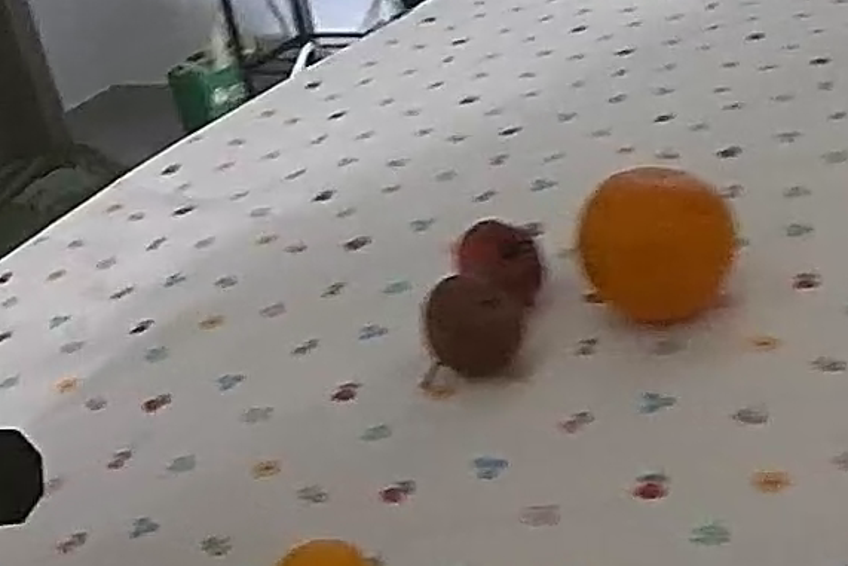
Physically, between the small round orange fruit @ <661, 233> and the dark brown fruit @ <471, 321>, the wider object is the small round orange fruit.
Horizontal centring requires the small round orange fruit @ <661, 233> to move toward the left.
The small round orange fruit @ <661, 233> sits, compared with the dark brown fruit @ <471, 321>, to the right in the photo.
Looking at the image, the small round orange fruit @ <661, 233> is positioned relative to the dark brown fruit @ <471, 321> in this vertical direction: up.
